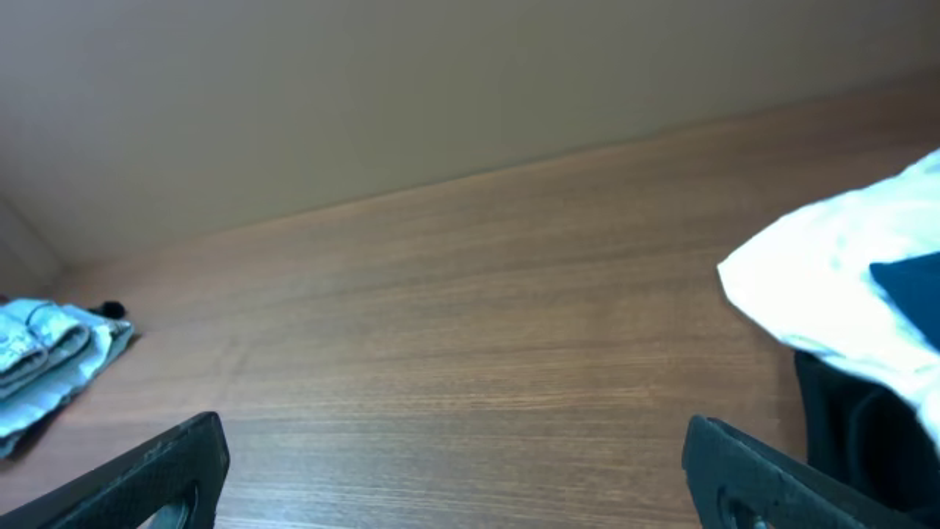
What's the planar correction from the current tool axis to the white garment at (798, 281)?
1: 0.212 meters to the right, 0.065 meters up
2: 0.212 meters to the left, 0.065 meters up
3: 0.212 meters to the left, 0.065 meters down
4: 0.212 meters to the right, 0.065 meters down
4: 0.212 meters to the right, 0.065 meters down
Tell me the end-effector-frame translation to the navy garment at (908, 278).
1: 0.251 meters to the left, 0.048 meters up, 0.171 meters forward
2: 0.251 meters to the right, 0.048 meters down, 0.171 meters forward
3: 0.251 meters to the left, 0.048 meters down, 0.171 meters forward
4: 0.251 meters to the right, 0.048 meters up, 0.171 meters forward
2: 0.251 meters to the right, 0.048 meters down, 0.171 meters forward
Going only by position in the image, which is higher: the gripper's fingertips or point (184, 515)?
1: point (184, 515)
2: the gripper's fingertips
2: the gripper's fingertips
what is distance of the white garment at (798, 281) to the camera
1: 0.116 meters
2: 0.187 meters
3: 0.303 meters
3: 0.303 meters
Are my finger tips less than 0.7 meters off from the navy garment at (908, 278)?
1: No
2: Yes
2: Yes
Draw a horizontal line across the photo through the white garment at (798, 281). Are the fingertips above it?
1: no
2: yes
1: no
